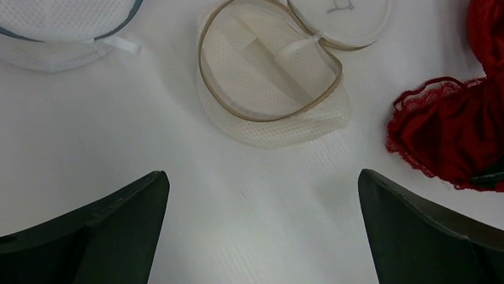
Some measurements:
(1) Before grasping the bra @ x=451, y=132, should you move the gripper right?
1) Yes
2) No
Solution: 1)
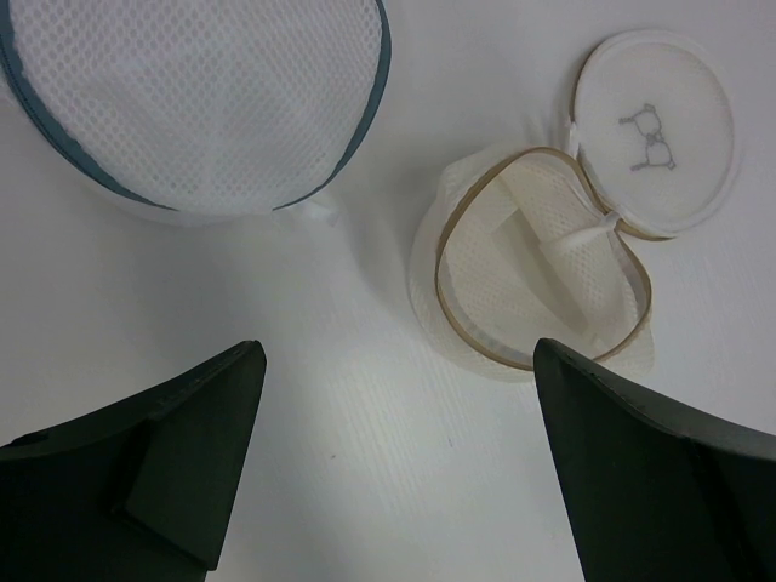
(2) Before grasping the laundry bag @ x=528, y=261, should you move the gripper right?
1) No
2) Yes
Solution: 2)
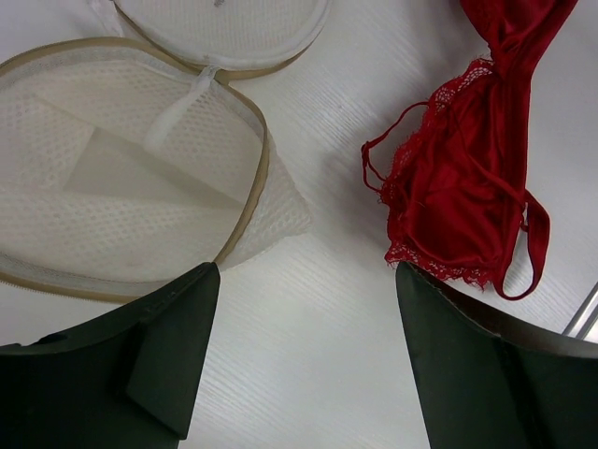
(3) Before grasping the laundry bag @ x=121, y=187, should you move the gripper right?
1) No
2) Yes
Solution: 1)
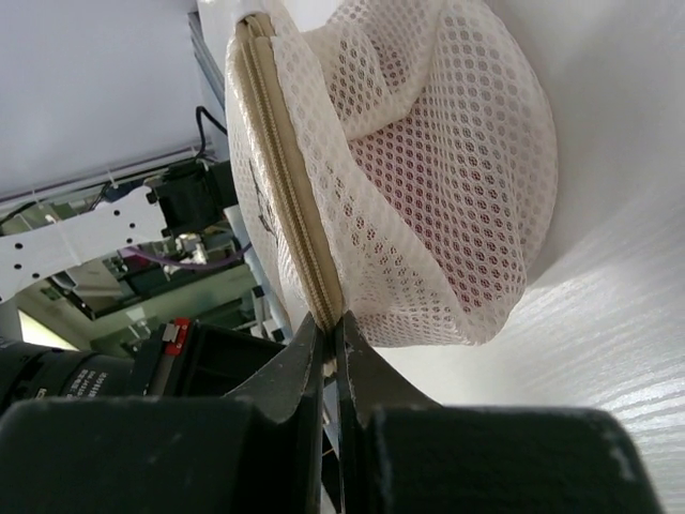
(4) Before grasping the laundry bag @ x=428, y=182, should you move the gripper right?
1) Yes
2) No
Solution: 1)
